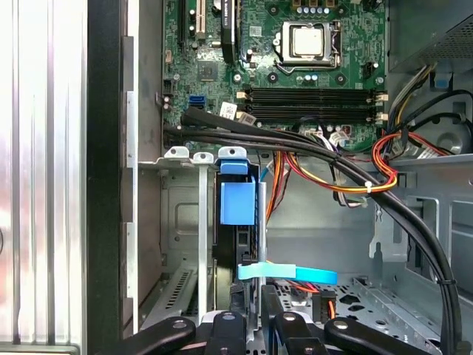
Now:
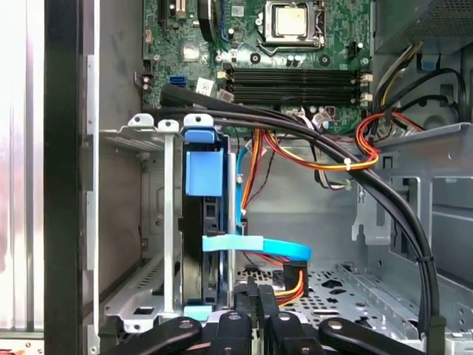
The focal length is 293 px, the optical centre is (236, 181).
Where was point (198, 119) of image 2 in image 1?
[232, 151]
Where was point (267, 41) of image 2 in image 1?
[285, 60]
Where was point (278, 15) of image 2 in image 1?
[296, 35]
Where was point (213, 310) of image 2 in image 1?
hidden
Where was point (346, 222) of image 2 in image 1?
[361, 236]
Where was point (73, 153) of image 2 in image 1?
[115, 187]
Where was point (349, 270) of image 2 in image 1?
[365, 284]
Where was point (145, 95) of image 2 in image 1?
[165, 114]
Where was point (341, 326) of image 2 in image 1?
on the gripper
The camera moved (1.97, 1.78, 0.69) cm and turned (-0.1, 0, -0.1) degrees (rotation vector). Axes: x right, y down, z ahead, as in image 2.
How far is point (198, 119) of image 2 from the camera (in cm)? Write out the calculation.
Match in image 1: (232, 151)
Lens distortion: small
Corrected for the turn = (232, 151) rotated by (0.1, 0, 0.1) degrees = (232, 150)
Parallax in x = 232 - 198 = 34 px
Pixels from centre = 232 - 236 = -4 px
Depth = (focal length * move right - pixels from centre * move ahead) / parallax = (293 * 1.97 - (-4) * 0.69) / 34 = (577.21 - (-2.76)) / 34 = 579.97 / 34 = 17.1 cm
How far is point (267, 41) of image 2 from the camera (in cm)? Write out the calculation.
Match in image 1: (285, 60)
Lens distortion: small
Corrected for the turn = (285, 60) rotated by (0.1, 0, 0.1) degrees = (285, 59)
Parallax in x = 285 - 267 = 18 px
Pixels from centre = 285 - 236 = 49 px
Depth = (focal length * move right - pixels from centre * move ahead) / parallax = (293 * 1.97 - 49 * 0.69) / 18 = (577.21 - 33.81) / 18 = 543.4 / 18 = 30.2 cm
